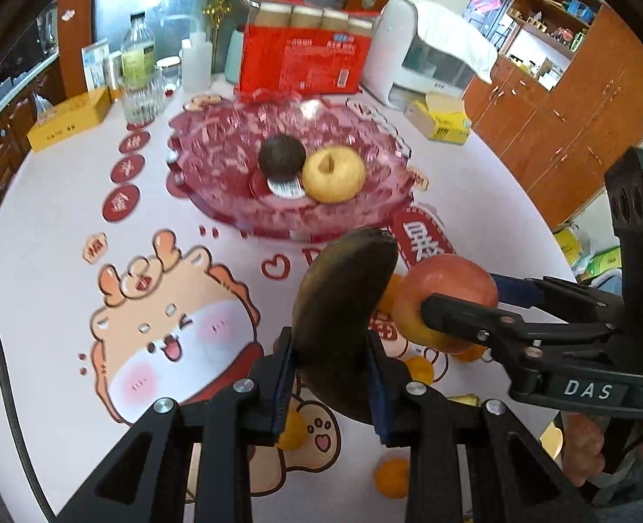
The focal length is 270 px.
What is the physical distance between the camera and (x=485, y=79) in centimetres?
46.5

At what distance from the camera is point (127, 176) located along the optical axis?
27.9 centimetres

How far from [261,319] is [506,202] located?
553 mm

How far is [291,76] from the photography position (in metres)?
0.415

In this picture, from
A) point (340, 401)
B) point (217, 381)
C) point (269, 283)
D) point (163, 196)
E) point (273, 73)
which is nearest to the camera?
point (340, 401)

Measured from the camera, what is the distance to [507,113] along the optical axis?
4.627ft

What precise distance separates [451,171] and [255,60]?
422 millimetres

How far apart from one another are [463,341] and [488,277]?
0.144 ft

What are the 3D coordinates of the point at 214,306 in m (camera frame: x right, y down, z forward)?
(-0.099, 0.041, 0.230)

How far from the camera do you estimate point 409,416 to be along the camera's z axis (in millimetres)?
68

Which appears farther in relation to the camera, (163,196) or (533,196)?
(533,196)

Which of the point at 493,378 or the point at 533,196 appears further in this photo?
the point at 533,196

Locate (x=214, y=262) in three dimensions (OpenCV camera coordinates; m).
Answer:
(-0.106, 0.001, 0.252)

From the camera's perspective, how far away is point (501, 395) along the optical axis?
24.8cm

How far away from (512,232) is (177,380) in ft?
1.883

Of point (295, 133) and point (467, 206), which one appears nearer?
point (295, 133)

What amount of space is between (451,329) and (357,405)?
0.193 feet

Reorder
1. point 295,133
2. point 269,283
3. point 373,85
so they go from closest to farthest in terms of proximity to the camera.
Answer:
point 269,283, point 295,133, point 373,85

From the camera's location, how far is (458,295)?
0.135m

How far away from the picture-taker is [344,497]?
0.165 m

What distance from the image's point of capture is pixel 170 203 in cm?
27.4

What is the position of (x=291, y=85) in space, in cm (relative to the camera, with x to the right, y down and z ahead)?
(-5.9, -33.8, 43.3)

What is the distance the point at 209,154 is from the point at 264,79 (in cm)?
23.5
